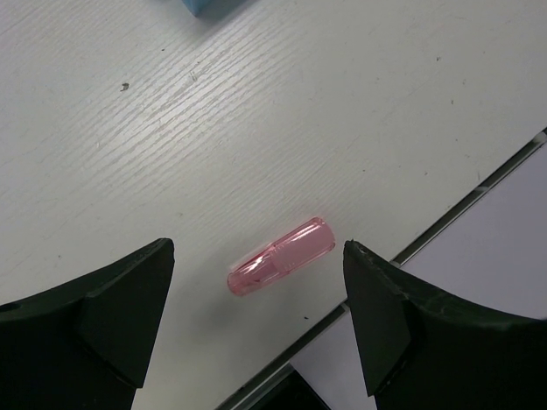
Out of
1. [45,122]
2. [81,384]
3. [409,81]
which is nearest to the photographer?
[81,384]

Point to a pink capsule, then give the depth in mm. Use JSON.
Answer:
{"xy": [282, 256], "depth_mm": 250}

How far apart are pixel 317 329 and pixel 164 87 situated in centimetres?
21.4

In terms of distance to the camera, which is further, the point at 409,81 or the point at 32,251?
the point at 409,81

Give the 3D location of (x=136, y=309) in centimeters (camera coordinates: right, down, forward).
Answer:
(-4.4, 3.4, 11.0)

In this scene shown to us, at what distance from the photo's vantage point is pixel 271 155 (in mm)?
255

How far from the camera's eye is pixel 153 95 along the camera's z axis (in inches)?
9.44

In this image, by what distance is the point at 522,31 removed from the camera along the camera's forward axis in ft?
0.903

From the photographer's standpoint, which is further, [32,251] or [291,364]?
[291,364]

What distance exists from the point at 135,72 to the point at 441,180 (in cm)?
24.5

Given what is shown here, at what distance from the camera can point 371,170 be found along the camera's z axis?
0.266 m

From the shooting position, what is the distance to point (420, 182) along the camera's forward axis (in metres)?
0.273

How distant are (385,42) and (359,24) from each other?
24 mm

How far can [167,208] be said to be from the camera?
24.7cm

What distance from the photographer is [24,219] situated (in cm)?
23.4

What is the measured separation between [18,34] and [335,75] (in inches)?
8.61

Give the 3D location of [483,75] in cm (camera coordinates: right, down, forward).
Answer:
(16.7, -10.3, 27.3)

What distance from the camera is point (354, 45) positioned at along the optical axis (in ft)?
0.844
